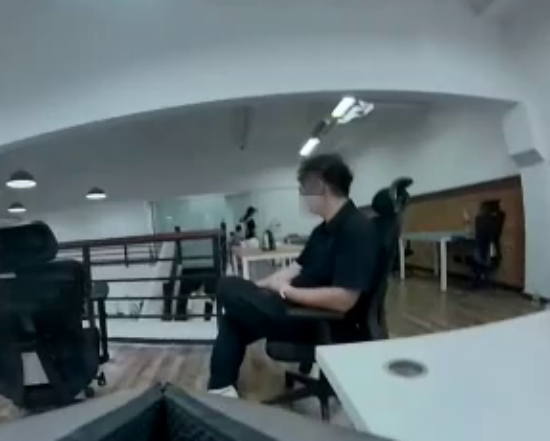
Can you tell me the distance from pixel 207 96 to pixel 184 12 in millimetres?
928

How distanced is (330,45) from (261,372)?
2892 mm

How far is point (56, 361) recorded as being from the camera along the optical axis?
0.835 m

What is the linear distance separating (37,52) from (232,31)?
2075mm

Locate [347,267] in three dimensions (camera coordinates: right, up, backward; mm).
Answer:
(308, -190, -1264)

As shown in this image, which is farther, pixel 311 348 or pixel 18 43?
pixel 18 43

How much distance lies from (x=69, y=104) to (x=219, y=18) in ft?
5.610

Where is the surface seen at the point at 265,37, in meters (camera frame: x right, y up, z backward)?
(0.009, 1.725, -2.626)

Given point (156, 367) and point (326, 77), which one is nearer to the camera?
point (156, 367)

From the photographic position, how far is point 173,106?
2.506 m

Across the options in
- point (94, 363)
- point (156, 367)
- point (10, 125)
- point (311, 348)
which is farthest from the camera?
point (10, 125)

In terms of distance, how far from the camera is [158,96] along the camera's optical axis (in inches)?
97.52

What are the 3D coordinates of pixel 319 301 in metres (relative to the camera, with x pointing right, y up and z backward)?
(0.195, -0.337, -1.248)

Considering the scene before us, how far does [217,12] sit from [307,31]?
86.9cm

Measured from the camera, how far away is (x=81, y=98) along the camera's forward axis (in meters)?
2.338

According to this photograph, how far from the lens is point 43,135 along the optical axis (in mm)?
2304

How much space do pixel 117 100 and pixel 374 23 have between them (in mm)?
2664

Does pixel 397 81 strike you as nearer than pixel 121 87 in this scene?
No

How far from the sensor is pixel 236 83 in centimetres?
259.7

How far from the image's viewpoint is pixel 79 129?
2.404 m

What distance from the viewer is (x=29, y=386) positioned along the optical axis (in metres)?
0.738

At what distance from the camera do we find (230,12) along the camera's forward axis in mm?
2552

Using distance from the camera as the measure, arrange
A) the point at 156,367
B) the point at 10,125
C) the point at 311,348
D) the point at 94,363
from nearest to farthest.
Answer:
1. the point at 94,363
2. the point at 311,348
3. the point at 156,367
4. the point at 10,125
